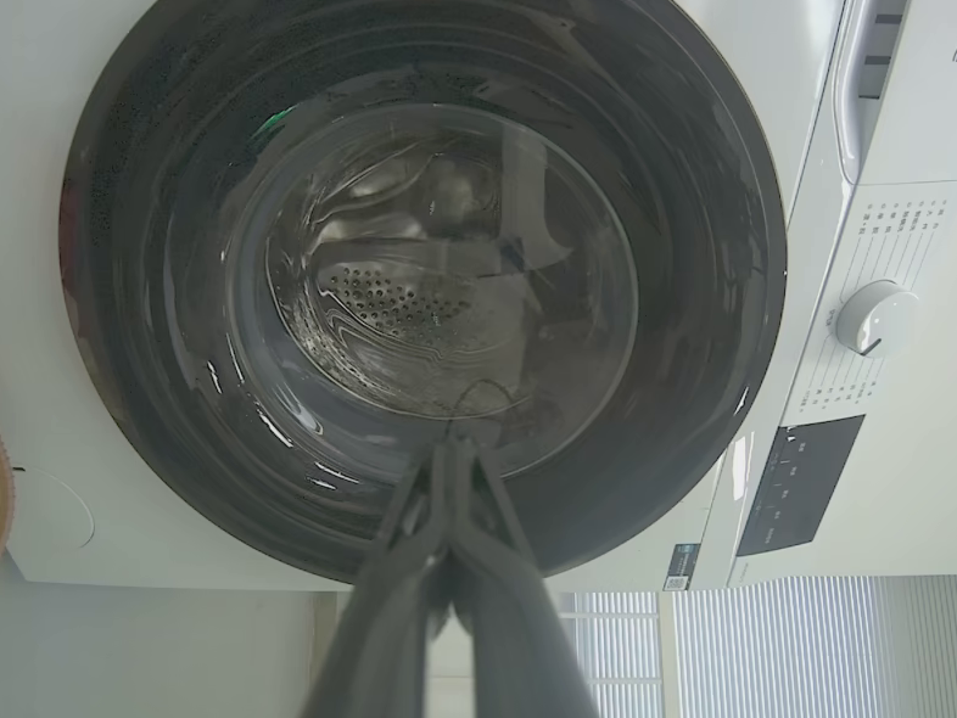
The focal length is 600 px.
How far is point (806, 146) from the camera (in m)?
0.376
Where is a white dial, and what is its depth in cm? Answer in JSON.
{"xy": [874, 317], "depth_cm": 43.6}
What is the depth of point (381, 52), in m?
0.339
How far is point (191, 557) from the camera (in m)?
0.588
